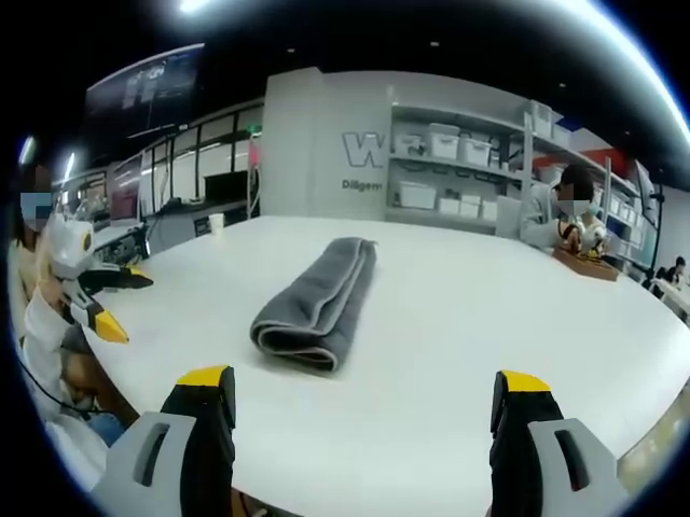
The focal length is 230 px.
- Determine the additional camera distance of the cup at x=218, y=224 over the spot at pixel x=488, y=288. Round it. Don't use digits.
- thirty-six centimetres
- camera to the spot at pixel x=367, y=117 distance pls
Round it. Don't use digits.
- two hundred thirty-seven centimetres
- Along the viewing direction, how far away is the spot at pixel x=292, y=256? Round it. Don't use digits.
- sixty-two centimetres
- In terms of depth, which comes first from the camera: the spot at pixel x=480, y=151 or the spot at pixel x=199, y=245?
- the spot at pixel x=199, y=245
- Please tell me the depth of the spot at pixel x=251, y=124 as seen from the camera. Round it. Don't use digits.
- two hundred ninety centimetres
- Depth of the spot at pixel x=539, y=349 from the viewer? Round it. Don't use digits.
- twenty-seven centimetres
